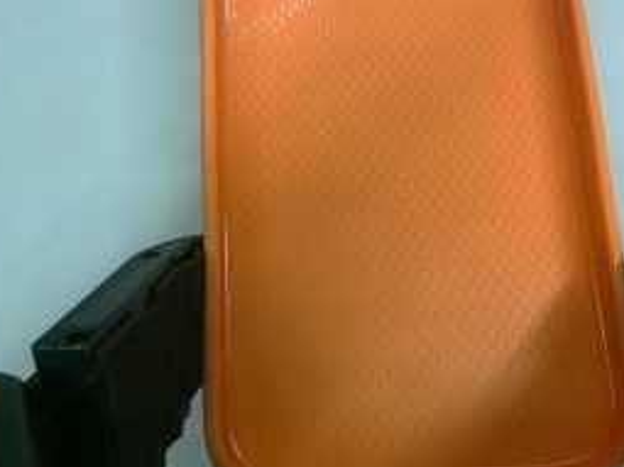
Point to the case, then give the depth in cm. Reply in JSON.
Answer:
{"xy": [414, 226], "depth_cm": 9.4}

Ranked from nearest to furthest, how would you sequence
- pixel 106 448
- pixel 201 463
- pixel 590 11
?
1. pixel 106 448
2. pixel 201 463
3. pixel 590 11

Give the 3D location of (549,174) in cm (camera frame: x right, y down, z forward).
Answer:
(4.2, -1.1, 9.1)

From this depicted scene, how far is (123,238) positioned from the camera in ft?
0.472

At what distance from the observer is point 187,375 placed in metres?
0.083

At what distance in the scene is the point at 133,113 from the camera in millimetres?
155

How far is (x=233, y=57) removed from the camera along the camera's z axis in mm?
104

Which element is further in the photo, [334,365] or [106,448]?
[334,365]

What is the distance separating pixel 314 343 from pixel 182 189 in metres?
0.072

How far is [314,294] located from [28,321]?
8.7 cm

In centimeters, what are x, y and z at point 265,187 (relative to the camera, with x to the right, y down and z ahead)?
(-0.8, -0.8, 9.8)

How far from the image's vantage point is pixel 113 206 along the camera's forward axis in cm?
14.7

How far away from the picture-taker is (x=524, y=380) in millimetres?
85

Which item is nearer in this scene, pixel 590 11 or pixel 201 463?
pixel 201 463

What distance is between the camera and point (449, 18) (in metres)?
0.102

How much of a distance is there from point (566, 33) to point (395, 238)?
0.051 m

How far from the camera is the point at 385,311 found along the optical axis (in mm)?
91

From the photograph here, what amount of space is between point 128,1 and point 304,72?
0.302 ft
